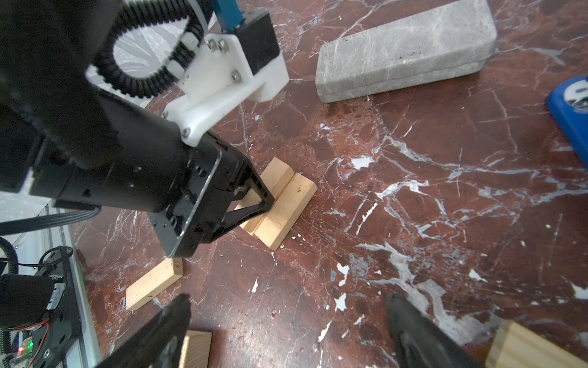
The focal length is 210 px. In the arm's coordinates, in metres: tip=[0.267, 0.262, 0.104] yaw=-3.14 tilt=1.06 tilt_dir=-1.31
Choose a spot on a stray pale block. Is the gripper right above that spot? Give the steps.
Stray pale block: pixel (276, 175)
Spot straight below the gripper: (333, 309)
Offset right in the image ≈ -0.038 m
Offset up in the image ≈ 0.112 m
Image right, in the arm's axes = (cos(yaw), sin(yaw)) = (cos(-3.14), sin(-3.14)) = (-1.000, -0.002)
Image up, in the arm's axes = (-sin(yaw), cos(yaw)) = (0.002, -1.000)
Move = offset right × image right + offset up × image up = -0.038 × (-1.000, -0.002) + 0.112 × (0.002, -1.000) = (0.038, -0.112) m
New position = tip + move = (0.267, 0.262) + (0.038, -0.112) = (0.305, 0.150) m
Distance to move = √(0.038² + (-0.112)²) = 0.118 m
Lined up (within 0.02 m)? 0.118 ≥ 0.02, so no
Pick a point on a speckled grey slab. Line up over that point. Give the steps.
Speckled grey slab: pixel (438, 45)
Spot straight below the gripper: (333, 309)
Offset right in the image ≈ 0.132 m
Offset up in the image ≈ 0.196 m
Image right, in the arm's axes = (cos(yaw), sin(yaw)) = (cos(-3.14), sin(-3.14)) = (-1.000, -0.002)
Image up, in the arm's axes = (-sin(yaw), cos(yaw)) = (0.002, -1.000)
Move = offset right × image right + offset up × image up = 0.132 × (-1.000, -0.002) + 0.196 × (0.002, -1.000) = (-0.132, -0.196) m
New position = tip + move = (0.267, 0.262) + (-0.132, -0.196) = (0.135, 0.066) m
Distance to move = √((-0.132)² + (-0.196)²) = 0.236 m
Lined up to begin with (within 0.02 m)? 0.236 ≥ 0.02, so no
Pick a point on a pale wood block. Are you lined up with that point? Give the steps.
Pale wood block: pixel (519, 349)
Spot straight below the gripper: (333, 309)
Offset right in the image ≈ 0.103 m
Offset up in the image ≈ -0.020 m
Image right, in the arm's axes = (cos(yaw), sin(yaw)) = (cos(-3.14), sin(-3.14)) = (-1.000, -0.002)
Image up, in the arm's axes = (-sin(yaw), cos(yaw)) = (0.002, -1.000)
Move = offset right × image right + offset up × image up = 0.103 × (-1.000, -0.002) + (-0.020) × (0.002, -1.000) = (-0.103, 0.020) m
New position = tip + move = (0.267, 0.262) + (-0.103, 0.020) = (0.164, 0.282) m
Distance to move = √((-0.103)² + 0.020²) = 0.105 m
Lined up (within 0.02 m)? 0.105 ≥ 0.02, so no
